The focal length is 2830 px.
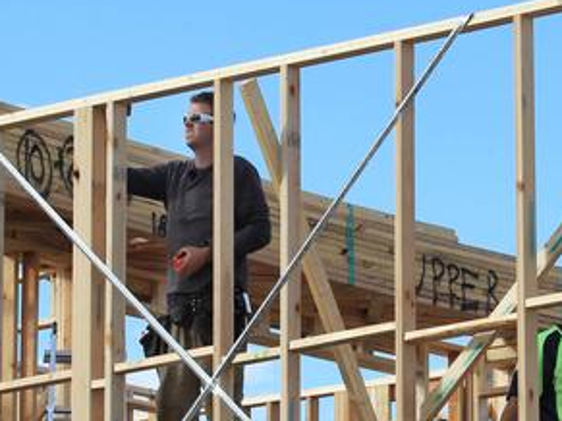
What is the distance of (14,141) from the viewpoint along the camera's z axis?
679 inches

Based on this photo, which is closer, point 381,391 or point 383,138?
point 383,138

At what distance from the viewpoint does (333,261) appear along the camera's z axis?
19094 millimetres

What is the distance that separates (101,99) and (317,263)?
5.42 feet

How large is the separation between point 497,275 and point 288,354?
604 cm

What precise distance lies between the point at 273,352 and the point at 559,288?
20.4 ft

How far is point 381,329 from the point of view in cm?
1421

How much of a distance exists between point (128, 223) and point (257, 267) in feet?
4.04

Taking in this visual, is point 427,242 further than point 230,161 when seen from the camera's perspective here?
Yes

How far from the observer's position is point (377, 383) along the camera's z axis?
22278 mm

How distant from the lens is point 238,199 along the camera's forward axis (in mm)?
15373

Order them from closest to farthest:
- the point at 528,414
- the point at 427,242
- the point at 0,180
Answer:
the point at 528,414 → the point at 0,180 → the point at 427,242

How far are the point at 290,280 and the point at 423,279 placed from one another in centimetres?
508

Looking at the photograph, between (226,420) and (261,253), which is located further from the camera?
(261,253)

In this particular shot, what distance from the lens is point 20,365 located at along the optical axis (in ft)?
61.3

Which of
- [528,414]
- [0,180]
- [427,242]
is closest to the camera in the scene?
[528,414]

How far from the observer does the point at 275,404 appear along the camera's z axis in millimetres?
21513

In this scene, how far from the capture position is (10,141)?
56.6 feet

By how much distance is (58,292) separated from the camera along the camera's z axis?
1955 centimetres

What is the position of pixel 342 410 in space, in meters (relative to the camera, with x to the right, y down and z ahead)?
(0.47, 1.51, 21.33)

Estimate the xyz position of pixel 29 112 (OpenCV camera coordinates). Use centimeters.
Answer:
(-142, -55, 1614)

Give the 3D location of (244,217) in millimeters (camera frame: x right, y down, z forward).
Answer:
(-198, 37, 15354)

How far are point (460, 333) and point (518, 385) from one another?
496 millimetres
